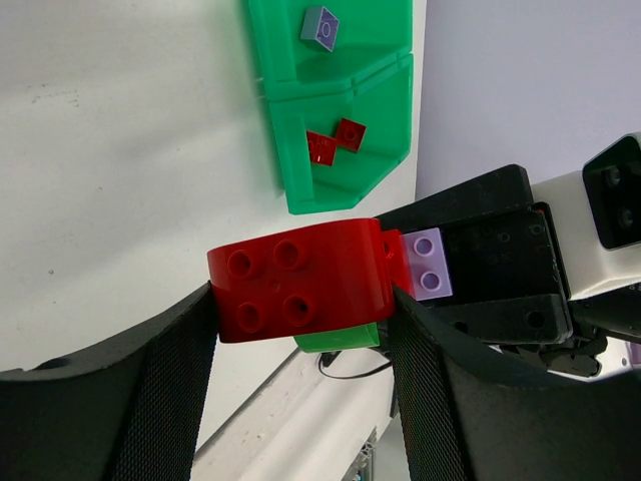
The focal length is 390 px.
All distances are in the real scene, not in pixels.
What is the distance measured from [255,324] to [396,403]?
103.4 centimetres

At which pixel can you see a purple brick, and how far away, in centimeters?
(321,27), 37.7 centimeters

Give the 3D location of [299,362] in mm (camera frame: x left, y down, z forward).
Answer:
(27, 171, 563)

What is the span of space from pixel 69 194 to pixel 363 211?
1.371 feet

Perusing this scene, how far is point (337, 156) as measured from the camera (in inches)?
18.70

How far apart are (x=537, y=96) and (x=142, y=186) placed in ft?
1.92

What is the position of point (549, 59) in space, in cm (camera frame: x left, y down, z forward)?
(-33.5, -26.7, 56.4)

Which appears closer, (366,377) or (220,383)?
(220,383)

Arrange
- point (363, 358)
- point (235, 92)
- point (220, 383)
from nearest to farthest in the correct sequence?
1. point (235, 92)
2. point (220, 383)
3. point (363, 358)

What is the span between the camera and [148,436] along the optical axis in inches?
3.37

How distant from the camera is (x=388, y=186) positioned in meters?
0.66

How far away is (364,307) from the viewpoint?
0.378ft

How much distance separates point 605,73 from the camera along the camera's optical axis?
536mm

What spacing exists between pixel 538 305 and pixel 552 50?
21.66 inches

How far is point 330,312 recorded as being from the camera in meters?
0.12

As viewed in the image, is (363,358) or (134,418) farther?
(363,358)

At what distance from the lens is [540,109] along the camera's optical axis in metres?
0.60

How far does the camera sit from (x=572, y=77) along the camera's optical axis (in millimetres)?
560
